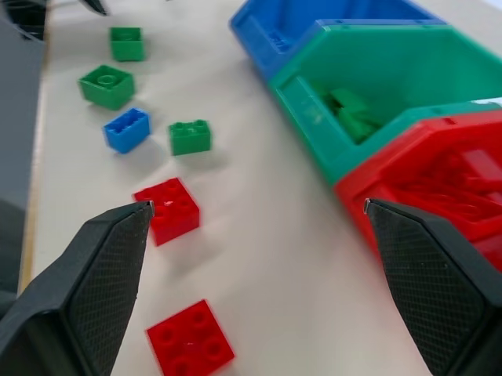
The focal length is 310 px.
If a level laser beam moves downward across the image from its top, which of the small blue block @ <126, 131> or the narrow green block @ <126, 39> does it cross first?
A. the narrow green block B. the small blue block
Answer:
A
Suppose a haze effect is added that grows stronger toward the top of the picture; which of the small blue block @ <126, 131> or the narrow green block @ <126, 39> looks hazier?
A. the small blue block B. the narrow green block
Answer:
B
